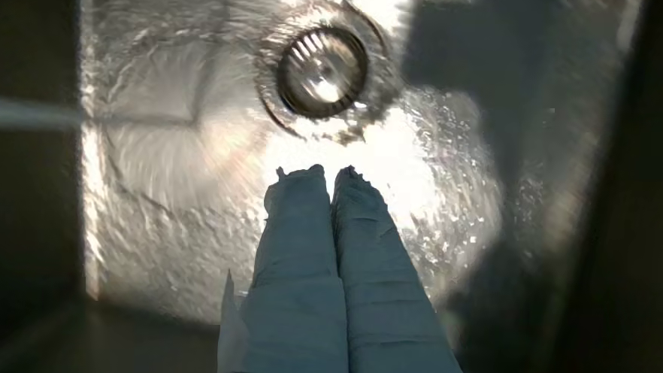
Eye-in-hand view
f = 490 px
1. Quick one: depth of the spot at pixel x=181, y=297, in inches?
Approximately 19.0 inches.
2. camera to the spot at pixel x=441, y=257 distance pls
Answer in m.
Approximately 0.462 meters.
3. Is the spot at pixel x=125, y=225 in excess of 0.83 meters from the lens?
No.
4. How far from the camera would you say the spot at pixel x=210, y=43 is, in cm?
Approximately 45.9 centimeters.
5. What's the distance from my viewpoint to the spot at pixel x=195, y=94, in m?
Approximately 0.460 meters.
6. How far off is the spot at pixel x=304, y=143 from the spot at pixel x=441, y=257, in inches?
Approximately 6.5 inches.
